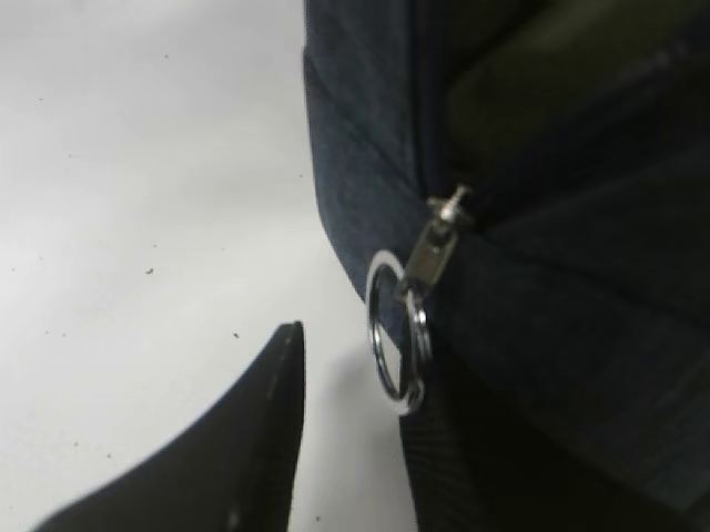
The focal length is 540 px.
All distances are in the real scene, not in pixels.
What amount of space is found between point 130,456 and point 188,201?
0.09 metres

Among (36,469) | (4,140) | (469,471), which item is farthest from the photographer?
(4,140)

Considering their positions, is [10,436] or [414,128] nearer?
[414,128]

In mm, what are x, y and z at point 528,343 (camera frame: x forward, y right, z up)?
(85, 27, -15)

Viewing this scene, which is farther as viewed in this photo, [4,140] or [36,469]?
[4,140]

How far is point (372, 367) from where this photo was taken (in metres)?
0.17

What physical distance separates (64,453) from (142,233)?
0.08m

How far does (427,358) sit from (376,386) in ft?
0.23

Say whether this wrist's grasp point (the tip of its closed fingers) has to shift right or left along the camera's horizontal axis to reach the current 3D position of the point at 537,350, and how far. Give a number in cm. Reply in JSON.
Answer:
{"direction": "right", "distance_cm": 2.9}

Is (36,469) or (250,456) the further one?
(36,469)

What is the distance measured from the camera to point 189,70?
0.817 ft

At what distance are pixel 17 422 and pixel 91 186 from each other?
0.294 ft

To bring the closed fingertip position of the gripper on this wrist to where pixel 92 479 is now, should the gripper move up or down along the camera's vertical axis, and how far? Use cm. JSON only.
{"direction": "down", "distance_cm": 3.8}

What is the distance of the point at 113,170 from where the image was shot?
0.21 meters

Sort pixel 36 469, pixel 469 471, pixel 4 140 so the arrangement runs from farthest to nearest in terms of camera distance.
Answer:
1. pixel 4 140
2. pixel 36 469
3. pixel 469 471

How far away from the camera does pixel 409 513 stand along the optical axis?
0.14 metres

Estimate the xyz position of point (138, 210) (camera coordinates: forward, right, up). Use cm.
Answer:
(20.3, -8.1, 1.3)

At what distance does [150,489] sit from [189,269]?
0.427 feet

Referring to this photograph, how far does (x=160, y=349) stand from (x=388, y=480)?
80mm

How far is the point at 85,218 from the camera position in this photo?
0.659ft

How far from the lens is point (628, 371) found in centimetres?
7.8

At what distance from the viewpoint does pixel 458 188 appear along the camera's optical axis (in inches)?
2.96

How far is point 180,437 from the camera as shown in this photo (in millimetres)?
76

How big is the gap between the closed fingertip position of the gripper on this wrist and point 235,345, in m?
0.06

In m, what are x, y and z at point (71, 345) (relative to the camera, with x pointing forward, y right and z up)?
(0.172, -0.090, -0.031)

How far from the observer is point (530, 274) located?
7.7cm

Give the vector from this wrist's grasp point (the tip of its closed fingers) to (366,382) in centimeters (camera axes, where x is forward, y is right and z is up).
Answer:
(4.3, 0.4, -1.6)
